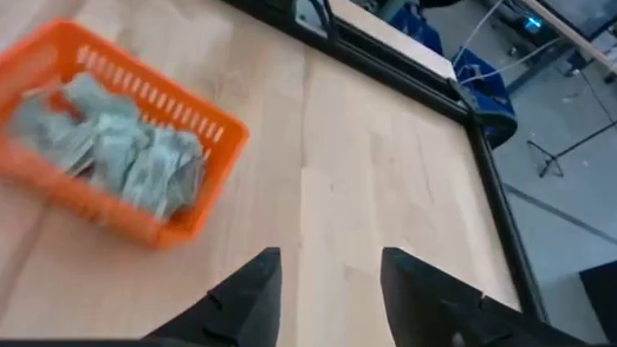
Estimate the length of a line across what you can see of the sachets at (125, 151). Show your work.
Physical span ~ 12.7 cm
Edges: (29, 96), (196, 191)
Span in pixels = sqrt((196 - 29)**2 + (191 - 96)**2) = 192 px
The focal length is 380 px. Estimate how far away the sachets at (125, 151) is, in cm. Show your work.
Depth = focal length * physical span / span in pixels = 380 * 12.7 / 192 = 25.1 cm
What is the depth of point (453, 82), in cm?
62.3
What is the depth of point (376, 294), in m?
0.35
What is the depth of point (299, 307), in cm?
30.1
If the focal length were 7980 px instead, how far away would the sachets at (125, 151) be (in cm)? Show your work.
Depth = focal length * physical span / span in pixels = 7980 * 12.7 / 192 = 527.8 cm
